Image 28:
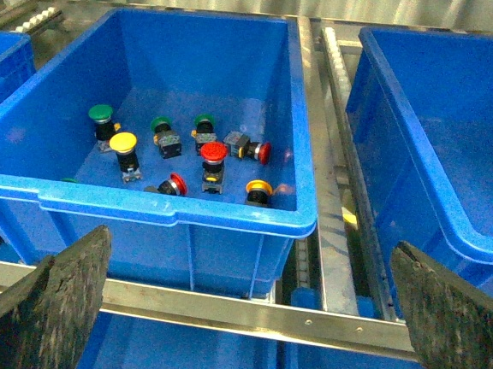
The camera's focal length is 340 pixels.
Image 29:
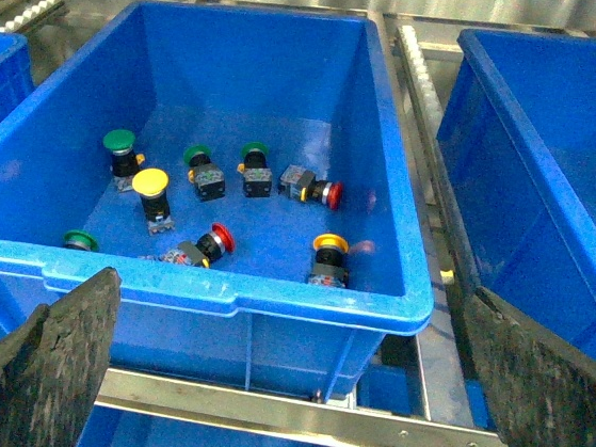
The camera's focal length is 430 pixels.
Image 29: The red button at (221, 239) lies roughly 14.6 inches from the fingertips.
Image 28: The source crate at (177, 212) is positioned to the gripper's left.
